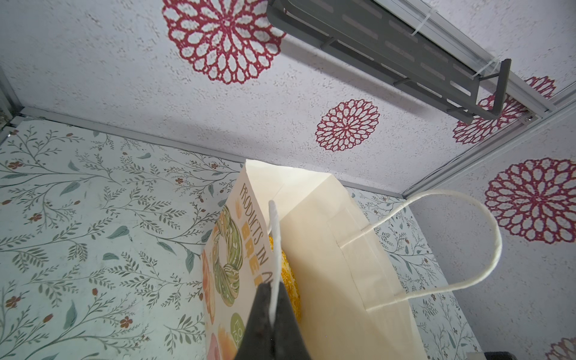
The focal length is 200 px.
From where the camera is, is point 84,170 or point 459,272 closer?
point 84,170

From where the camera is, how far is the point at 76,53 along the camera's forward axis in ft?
1.19

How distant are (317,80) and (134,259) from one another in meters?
0.48

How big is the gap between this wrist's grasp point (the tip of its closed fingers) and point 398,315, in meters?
0.17

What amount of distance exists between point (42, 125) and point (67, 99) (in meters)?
0.07

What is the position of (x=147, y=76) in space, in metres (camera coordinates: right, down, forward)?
(-0.249, -0.193, 0.406)

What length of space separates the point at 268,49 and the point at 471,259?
2.739 ft

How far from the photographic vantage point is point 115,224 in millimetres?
359

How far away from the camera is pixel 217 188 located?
1.576 ft

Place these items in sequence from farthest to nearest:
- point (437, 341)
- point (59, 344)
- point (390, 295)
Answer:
point (437, 341) → point (59, 344) → point (390, 295)

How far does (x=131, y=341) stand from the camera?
289 mm

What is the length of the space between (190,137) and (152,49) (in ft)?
0.67

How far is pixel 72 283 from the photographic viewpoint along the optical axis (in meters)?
0.30

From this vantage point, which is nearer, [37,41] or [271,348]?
[271,348]

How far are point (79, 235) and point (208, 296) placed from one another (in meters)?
0.23

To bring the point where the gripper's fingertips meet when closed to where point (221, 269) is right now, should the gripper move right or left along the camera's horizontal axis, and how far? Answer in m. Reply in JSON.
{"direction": "left", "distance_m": 0.063}

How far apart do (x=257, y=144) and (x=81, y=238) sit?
0.41 m

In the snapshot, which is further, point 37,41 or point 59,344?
point 37,41

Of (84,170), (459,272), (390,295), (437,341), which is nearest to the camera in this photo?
(390,295)

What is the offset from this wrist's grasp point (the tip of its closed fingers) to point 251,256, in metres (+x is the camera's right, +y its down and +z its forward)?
(-0.017, 0.016, 0.089)

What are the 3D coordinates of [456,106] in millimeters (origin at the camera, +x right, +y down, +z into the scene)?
(374, -136, 404)

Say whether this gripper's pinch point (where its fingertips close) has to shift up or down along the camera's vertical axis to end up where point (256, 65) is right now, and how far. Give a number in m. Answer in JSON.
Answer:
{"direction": "up", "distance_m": 0.267}

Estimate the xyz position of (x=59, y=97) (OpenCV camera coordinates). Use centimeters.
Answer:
(-44.2, -16.1, 42.0)

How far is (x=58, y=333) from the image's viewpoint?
0.27 metres

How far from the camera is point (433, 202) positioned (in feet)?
2.50

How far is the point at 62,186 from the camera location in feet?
1.18

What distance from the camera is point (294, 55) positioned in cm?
40.0
